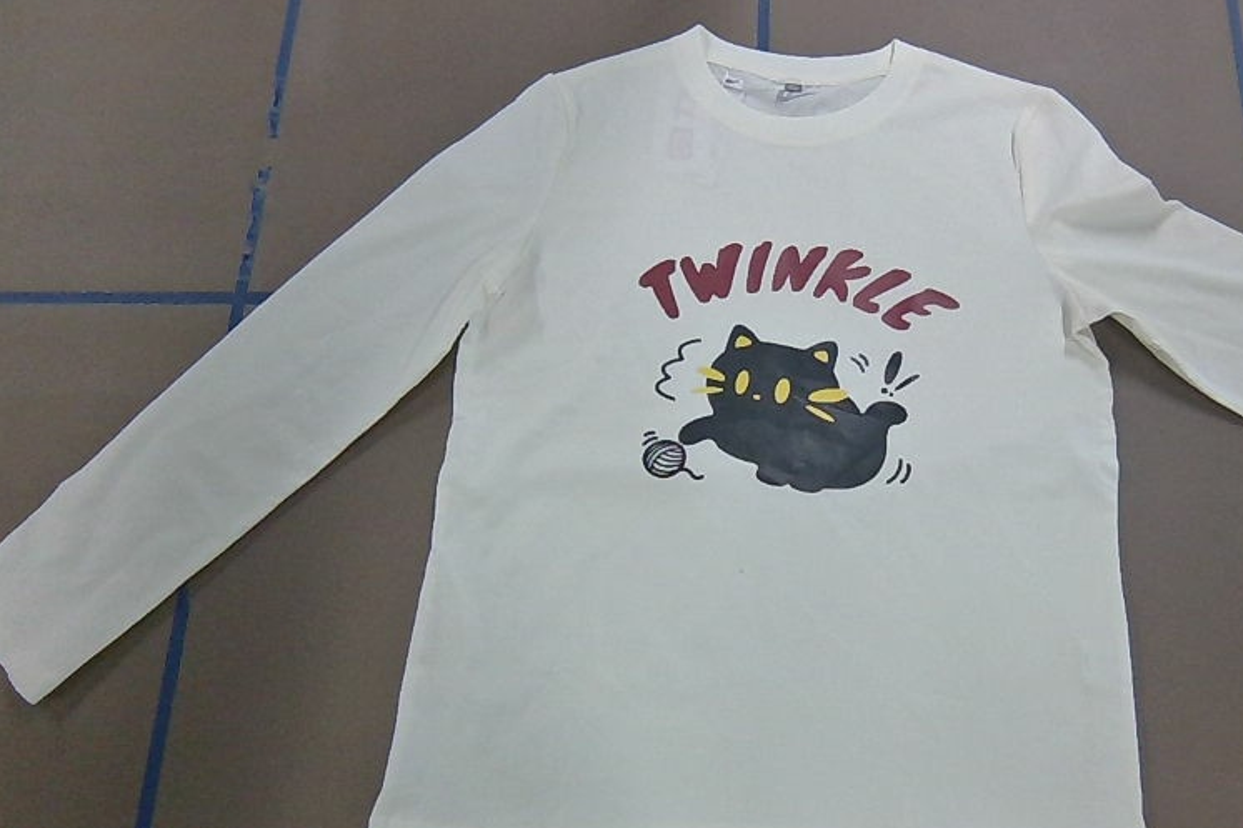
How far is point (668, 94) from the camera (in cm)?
96.1
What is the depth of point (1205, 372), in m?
0.876
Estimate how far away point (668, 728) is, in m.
0.784
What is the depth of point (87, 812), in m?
0.761
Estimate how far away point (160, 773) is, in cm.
76.8
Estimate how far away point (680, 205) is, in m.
0.929
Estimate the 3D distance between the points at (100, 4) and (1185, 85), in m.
0.920
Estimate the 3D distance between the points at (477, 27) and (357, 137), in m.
0.141
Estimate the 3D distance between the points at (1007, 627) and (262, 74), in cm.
75.0
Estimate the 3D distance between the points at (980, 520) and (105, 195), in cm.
73.4
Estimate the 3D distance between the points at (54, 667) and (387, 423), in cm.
26.8
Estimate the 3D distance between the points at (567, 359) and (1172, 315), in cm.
46.4
